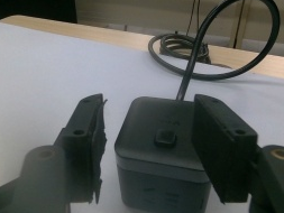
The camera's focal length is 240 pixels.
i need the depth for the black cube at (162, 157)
That's 0.141m.
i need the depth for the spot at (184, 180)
That's 0.143m.
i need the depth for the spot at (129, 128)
That's 0.158m.
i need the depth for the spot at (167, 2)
That's 1.386m.
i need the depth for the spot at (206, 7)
That's 1.325m.
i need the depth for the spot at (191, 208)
That's 0.159m.
